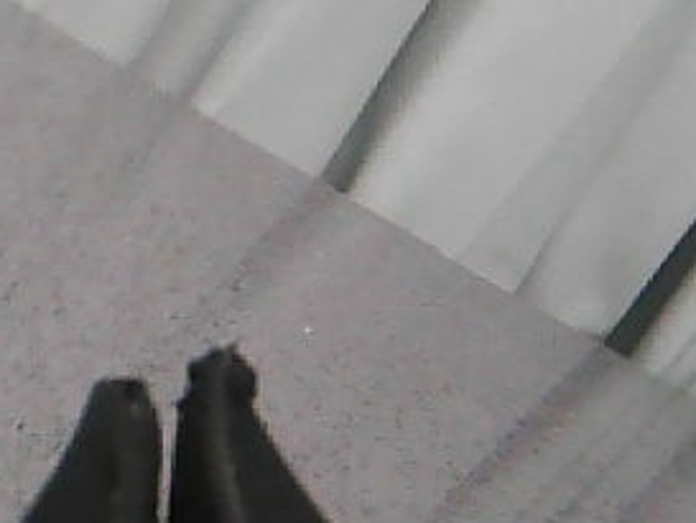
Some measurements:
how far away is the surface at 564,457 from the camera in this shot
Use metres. I'd estimate 0.622 m.
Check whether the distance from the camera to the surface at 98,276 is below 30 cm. No
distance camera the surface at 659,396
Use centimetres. The depth is 81.7 cm.
